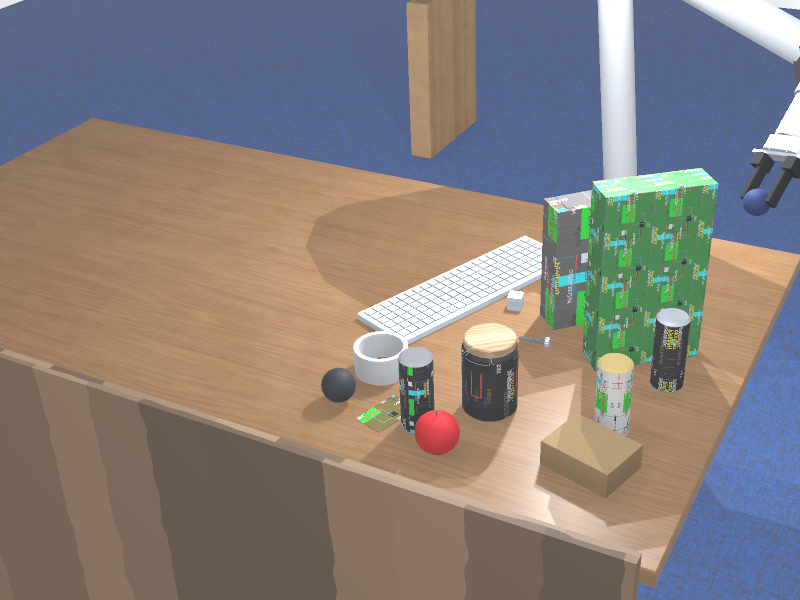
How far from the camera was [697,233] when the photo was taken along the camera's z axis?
1.776 m

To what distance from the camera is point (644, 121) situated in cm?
458.0

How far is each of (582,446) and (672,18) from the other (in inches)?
178.81

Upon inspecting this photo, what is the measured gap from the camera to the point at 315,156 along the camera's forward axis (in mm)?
4401

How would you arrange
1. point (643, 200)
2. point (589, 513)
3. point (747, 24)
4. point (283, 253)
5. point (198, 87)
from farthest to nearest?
point (198, 87), point (283, 253), point (747, 24), point (643, 200), point (589, 513)

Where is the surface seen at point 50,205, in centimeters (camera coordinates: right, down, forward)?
(-78.0, -21.1, 249.9)

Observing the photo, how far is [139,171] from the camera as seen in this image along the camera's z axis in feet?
8.658

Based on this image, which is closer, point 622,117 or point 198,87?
point 622,117

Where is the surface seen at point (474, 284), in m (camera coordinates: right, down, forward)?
(0.140, -0.029, 2.101)

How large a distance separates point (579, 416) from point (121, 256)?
105.6 centimetres

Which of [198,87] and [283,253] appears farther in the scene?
[198,87]

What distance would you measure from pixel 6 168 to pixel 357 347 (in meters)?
1.250

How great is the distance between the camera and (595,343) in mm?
1851

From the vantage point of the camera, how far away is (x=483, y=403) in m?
1.745

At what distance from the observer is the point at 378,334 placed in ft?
6.271

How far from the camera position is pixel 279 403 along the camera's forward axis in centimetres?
183.1

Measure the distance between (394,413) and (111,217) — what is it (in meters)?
0.962

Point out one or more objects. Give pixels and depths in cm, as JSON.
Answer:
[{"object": "can", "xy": [415, 385], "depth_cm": 169.5}, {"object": "keyboard", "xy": [458, 291], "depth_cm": 208.2}]
